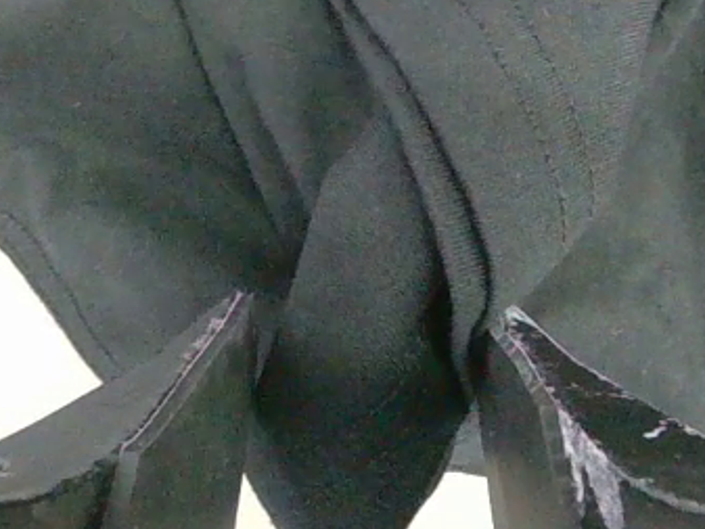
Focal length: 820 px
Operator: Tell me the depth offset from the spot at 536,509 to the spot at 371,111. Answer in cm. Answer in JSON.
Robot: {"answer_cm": 5.1}
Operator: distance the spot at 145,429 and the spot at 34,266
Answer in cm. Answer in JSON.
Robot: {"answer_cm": 11.1}
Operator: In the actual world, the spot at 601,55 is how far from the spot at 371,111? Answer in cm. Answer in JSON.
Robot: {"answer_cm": 4.2}
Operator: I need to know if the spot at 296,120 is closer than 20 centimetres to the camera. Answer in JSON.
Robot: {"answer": true}
